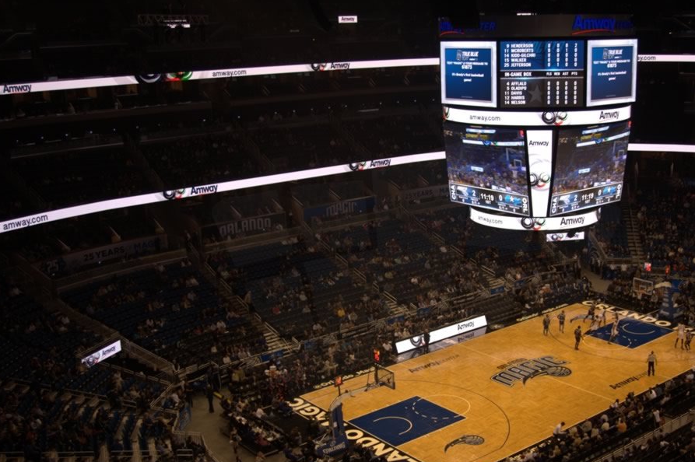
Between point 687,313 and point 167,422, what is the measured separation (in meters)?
21.2

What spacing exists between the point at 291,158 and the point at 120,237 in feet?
30.2

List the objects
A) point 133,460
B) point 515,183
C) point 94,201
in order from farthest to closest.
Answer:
1. point 94,201
2. point 515,183
3. point 133,460

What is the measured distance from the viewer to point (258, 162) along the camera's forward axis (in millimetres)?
39402

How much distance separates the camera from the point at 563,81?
24.8 meters

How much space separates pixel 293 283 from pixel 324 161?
7.24 meters

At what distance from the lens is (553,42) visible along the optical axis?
80.9 feet

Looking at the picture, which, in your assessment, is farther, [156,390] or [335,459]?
[156,390]

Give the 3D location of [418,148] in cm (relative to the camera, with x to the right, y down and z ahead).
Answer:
(365, -420, 4225)

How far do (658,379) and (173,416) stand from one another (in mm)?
16366

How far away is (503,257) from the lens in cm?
3955

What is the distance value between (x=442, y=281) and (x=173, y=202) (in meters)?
12.5

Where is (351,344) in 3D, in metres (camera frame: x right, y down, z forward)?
(0.15, 4.37, 31.36)

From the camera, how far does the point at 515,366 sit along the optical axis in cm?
2980

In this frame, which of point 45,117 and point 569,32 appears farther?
point 45,117

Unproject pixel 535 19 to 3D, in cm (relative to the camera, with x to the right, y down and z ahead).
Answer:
(565, -636, 2470)

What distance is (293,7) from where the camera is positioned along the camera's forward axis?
145 feet

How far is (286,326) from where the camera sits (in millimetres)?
32603

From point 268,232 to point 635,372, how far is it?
59.1ft

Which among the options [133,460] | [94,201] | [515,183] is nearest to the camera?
[133,460]

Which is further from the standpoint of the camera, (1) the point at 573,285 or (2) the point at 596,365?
(1) the point at 573,285

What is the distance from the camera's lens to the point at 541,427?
24.7m

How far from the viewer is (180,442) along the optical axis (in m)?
23.6
